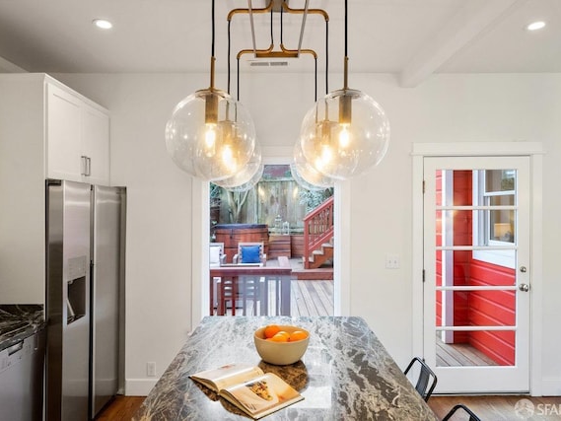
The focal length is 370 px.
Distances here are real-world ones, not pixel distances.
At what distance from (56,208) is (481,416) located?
327cm

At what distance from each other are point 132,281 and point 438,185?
270 centimetres

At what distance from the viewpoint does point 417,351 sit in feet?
10.1

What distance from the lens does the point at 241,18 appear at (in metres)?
2.20

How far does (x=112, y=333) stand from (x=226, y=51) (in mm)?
2352

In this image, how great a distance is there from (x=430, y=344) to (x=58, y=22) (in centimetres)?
354

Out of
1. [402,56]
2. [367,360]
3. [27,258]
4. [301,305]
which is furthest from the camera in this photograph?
[301,305]

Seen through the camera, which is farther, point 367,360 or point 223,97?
point 367,360

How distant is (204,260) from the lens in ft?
10.3

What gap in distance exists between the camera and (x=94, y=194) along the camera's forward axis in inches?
103

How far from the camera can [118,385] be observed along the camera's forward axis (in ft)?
10.0

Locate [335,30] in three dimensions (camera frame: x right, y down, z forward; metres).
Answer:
(0.35, -1.14, 2.33)

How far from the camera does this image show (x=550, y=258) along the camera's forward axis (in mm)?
3081

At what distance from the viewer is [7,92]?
2273mm

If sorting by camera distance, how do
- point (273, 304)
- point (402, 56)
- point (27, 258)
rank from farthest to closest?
point (273, 304) → point (402, 56) → point (27, 258)

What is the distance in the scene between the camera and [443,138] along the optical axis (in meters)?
3.09

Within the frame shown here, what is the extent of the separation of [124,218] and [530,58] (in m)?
3.42

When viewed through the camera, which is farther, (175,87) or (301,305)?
(301,305)

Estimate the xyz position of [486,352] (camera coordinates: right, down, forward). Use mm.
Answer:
(1741, 1200, 3108)

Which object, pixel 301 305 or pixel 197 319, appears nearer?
pixel 197 319

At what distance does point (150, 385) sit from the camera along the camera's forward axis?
3.06 meters

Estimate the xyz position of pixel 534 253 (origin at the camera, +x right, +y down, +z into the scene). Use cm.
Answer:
(211, 36, 305)

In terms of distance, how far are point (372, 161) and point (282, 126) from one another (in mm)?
1932
